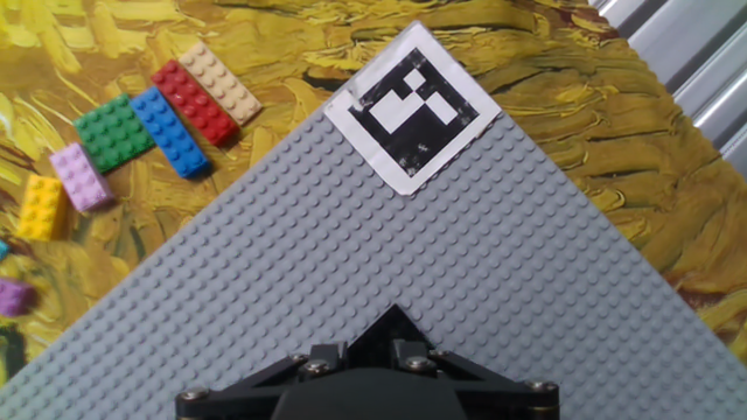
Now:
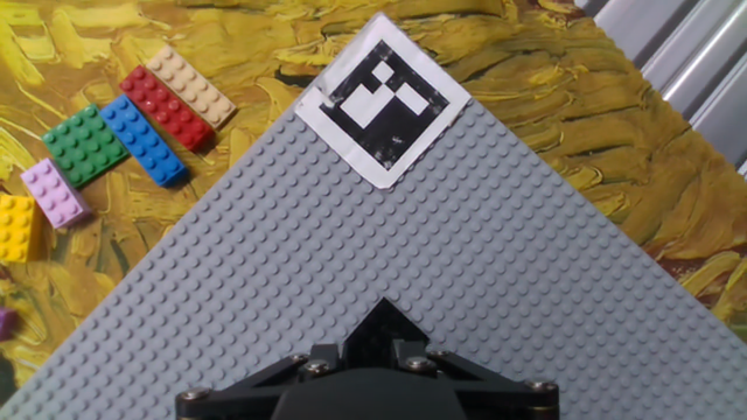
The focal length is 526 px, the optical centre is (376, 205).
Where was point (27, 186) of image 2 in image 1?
[55, 168]
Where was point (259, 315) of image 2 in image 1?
[270, 310]
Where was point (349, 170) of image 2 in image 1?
[372, 174]
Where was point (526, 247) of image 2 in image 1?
[540, 266]
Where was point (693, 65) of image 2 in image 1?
[727, 94]
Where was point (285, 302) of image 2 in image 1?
[297, 300]
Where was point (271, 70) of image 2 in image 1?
[299, 72]
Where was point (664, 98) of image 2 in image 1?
[695, 125]
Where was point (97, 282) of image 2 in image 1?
[113, 266]
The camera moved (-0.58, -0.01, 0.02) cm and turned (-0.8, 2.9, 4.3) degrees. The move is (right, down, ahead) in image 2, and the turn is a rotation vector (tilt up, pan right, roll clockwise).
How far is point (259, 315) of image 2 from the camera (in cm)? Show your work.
Match in image 1: (270, 310)
Lens distortion: small
Corrected for the turn = (270, 310) rotated by (0.8, -2.9, -4.3) degrees = (250, 312)
Shift in x = 250 - 259 = -9 px, too small to triangulate
Depth by eye ≈ 27.3 cm
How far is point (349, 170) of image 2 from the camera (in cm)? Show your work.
Match in image 1: (372, 174)
Lens distortion: small
Corrected for the turn = (372, 174) rotated by (0.8, -2.9, -4.3) degrees = (343, 168)
Shift in x = 343 - 349 = -6 px, too small to triangulate
Depth by eye ≈ 28.1 cm
